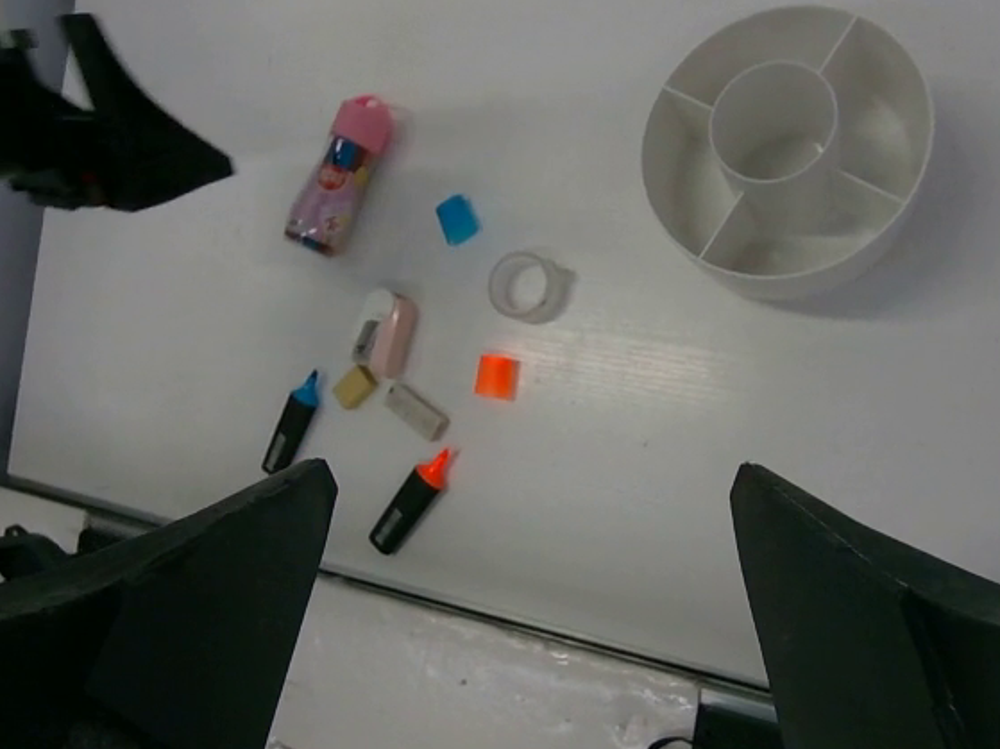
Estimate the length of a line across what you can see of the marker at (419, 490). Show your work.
True size ≈ 9.8 cm
Edge pixels: (376, 548), (452, 449)
Size in pixels = √((452 - 376)² + (548 - 449)²) = 125 px
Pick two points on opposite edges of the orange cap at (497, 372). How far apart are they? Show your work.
True size ≈ 3.3 cm
Edge pixels: (494, 398), (500, 354)
Size in pixels = √((500 - 494)² + (398 - 354)²) = 44 px
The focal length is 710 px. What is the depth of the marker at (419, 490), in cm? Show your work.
Distance = focal length × true size / size in pixels = 710 × 9.8 / 125 = 55.7 cm
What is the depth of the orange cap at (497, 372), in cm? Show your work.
Distance = focal length × true size / size in pixels = 710 × 3.3 / 44 = 53.2 cm
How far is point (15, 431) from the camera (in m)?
0.75
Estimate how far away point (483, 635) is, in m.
0.52
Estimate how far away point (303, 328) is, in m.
0.60
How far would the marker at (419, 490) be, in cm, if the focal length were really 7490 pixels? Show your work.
Distance = focal length × true size / size in pixels = 7490 × 9.8 / 125 = 587.2 cm
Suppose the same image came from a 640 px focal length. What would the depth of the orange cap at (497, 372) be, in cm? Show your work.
Distance = focal length × true size / size in pixels = 640 × 3.3 / 44 = 48.0 cm
